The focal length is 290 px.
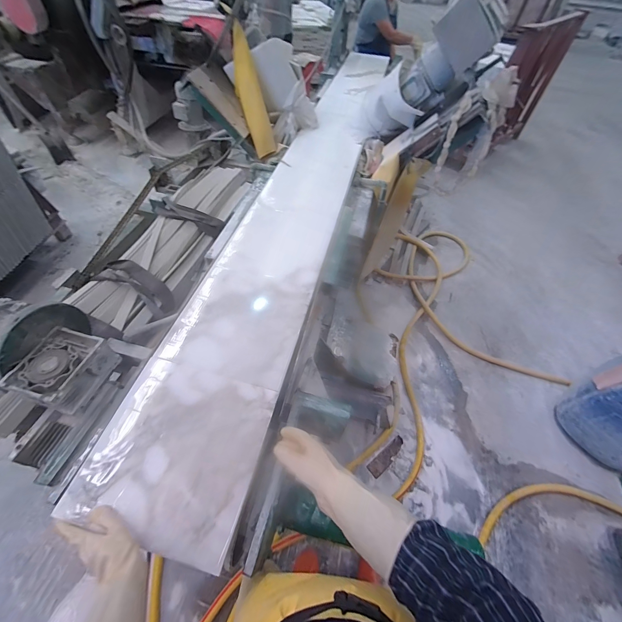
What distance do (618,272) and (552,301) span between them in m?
0.563

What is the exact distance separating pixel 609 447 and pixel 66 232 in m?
3.039

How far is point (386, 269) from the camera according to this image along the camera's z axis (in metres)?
1.888

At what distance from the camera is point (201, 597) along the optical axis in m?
0.966

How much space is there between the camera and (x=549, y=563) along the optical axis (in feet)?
3.523

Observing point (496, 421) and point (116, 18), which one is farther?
point (116, 18)

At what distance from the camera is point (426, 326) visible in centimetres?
166.0

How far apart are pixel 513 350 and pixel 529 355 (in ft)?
0.259

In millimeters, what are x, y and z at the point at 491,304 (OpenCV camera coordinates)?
(1077, -42, 1749)

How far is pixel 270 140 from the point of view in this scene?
1.341 m

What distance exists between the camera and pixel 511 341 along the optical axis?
1.615 metres

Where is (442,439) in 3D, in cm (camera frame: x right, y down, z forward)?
(59.8, 58.3, 132.8)

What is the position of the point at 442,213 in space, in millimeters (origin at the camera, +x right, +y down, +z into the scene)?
(1010, -747, 2238)

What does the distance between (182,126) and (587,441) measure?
9.355 feet

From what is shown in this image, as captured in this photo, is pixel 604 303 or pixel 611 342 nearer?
pixel 611 342

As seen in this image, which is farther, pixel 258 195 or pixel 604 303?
pixel 604 303

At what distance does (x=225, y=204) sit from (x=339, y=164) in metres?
0.489

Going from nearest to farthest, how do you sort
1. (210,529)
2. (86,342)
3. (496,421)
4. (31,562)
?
(210,529), (86,342), (31,562), (496,421)

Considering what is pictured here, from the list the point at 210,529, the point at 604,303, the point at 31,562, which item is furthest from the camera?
the point at 604,303

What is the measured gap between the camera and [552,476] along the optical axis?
1.242m

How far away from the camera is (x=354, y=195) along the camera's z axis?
1171 millimetres

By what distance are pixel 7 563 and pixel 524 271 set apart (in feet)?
9.497

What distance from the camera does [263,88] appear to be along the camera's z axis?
48.29 inches
